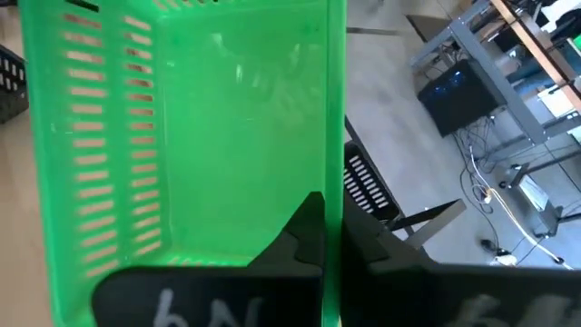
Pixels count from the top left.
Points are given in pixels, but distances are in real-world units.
The Euclidean distance from the point at <461, 117> to the point at <288, 25> measures 268.6 cm.
The scene depth at the point at <234, 161> is 17.4 cm.
The range from the camera to the point at <285, 14> is 15.6 cm.
Seen from the camera, the point at <538, 110> lies at a depth of 234.6 cm.
